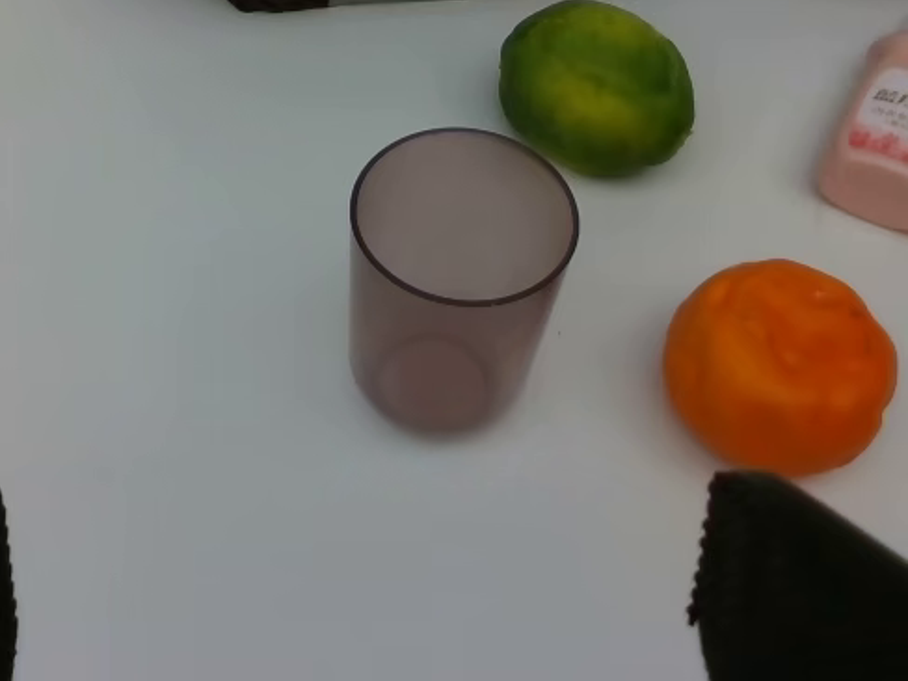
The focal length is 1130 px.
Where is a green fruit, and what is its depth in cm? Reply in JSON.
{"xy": [598, 86], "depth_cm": 43.2}
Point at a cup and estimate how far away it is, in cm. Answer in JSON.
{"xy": [456, 281], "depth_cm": 36.2}
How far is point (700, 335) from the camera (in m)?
0.362
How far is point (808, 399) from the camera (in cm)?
34.0
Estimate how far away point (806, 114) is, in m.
0.491
